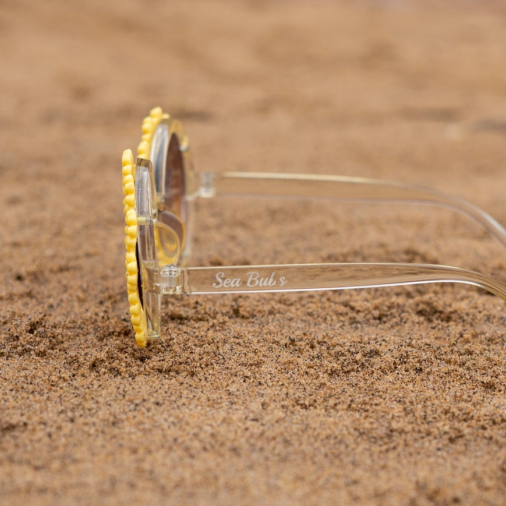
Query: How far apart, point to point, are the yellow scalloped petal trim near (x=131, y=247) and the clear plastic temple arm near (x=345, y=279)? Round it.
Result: 7 centimetres
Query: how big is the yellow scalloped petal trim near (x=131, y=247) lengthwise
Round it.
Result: 5 centimetres
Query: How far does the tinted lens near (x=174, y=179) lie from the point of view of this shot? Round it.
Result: 38 centimetres
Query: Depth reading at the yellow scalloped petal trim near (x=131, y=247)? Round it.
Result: 30 centimetres
